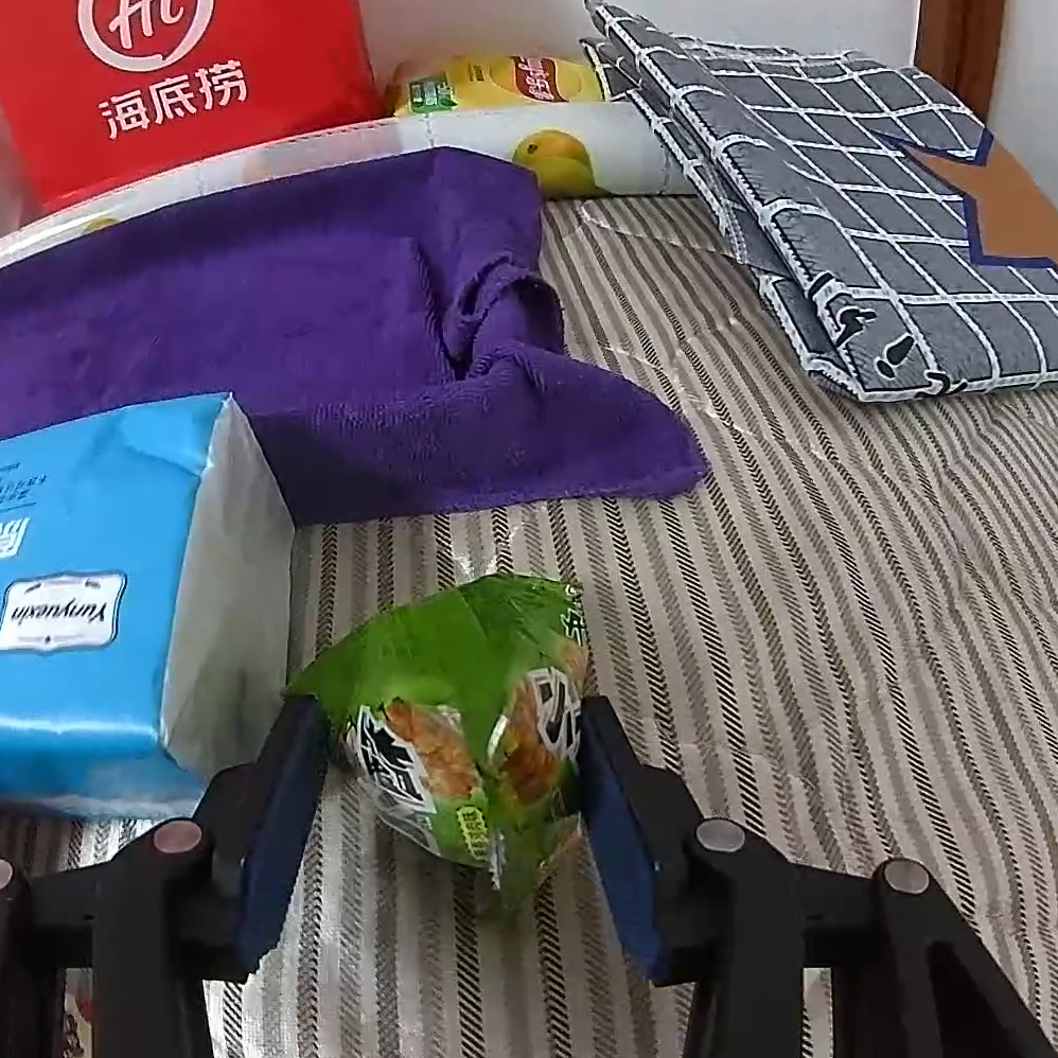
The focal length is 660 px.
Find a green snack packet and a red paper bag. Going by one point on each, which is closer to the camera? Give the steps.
Green snack packet: at (454, 698), depth ≈ 10.0 cm
Red paper bag: at (212, 32), depth ≈ 25.6 cm
Comparison: 10.0 < 25.6
Closer to the camera: green snack packet
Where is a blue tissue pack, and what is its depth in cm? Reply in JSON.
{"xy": [53, 616], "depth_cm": 10.0}
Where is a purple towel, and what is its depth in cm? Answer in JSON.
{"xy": [377, 315], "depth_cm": 23.9}
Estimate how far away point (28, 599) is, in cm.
10.2
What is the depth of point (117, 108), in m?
0.28
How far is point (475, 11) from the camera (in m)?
0.34
